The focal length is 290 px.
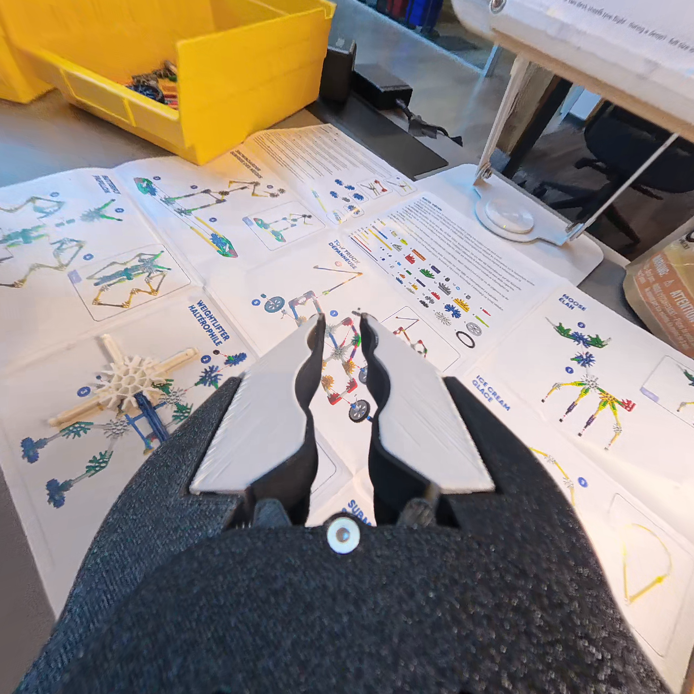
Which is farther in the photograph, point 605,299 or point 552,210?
point 552,210

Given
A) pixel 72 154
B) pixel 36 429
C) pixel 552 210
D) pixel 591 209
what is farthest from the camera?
pixel 591 209

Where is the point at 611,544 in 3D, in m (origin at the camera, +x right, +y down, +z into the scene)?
(0.166, 0.125, 0.183)

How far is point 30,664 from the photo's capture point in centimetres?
12.4

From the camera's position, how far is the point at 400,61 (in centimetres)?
278.0

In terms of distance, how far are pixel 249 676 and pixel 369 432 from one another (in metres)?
0.167

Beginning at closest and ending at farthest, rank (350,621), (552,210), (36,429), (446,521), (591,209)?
(350,621)
(446,521)
(36,429)
(552,210)
(591,209)

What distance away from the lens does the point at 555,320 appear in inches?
10.85

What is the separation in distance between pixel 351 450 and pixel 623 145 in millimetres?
1989

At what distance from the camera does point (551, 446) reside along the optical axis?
215mm

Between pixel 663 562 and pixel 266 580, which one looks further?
pixel 663 562

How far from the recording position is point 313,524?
0.168m

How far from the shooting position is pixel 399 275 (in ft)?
0.944

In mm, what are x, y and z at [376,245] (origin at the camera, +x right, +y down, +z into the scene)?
(31, -106, 305)

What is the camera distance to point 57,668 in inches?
1.60

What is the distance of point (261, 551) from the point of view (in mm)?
49

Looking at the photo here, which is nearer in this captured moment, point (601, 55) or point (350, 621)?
point (350, 621)

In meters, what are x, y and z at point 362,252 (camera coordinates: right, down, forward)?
(0.015, -0.095, 0.292)

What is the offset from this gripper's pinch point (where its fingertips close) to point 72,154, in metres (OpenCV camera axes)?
(-0.279, -0.181, 0.142)

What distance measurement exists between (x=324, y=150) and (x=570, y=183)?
242.5 centimetres

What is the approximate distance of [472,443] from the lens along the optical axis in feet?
0.238

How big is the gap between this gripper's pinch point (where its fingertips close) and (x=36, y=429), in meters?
0.191

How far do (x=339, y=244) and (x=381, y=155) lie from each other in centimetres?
20.6

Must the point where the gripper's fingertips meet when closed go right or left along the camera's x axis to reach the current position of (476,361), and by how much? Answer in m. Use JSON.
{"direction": "right", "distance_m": 0.110}

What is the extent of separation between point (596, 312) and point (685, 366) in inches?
3.05

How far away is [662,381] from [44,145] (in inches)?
24.28

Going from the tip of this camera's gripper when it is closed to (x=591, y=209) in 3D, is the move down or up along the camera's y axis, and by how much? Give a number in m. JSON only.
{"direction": "up", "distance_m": 0.713}
